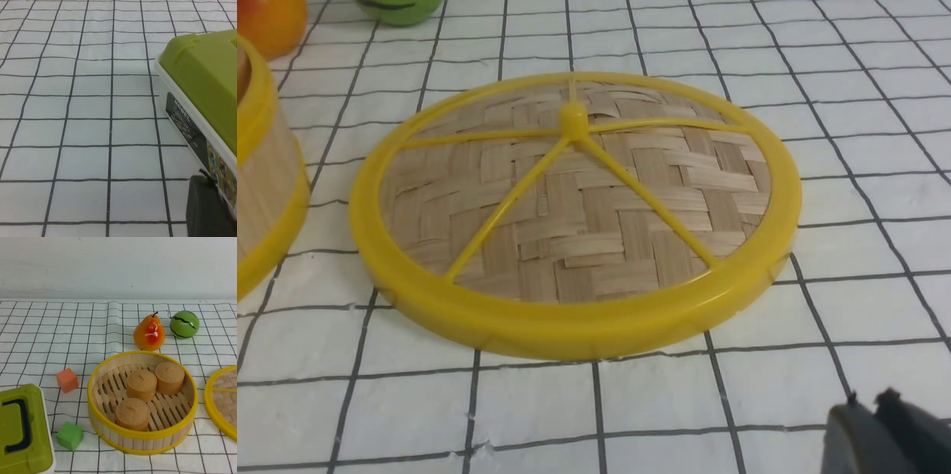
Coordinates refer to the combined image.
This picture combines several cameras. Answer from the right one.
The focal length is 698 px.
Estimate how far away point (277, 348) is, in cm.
30.0
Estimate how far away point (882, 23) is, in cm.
52.0
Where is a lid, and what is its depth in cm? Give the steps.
Pixel: (574, 208)
Edge pixels: (348, 216), (798, 216)
Apparent size = 798 - 348 = 450 px
Physical size ≈ 21.5 cm
Depth = focal length · physical size / apparent size = 698 · 21.5 / 450 = 33.3 cm
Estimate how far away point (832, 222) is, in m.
0.350
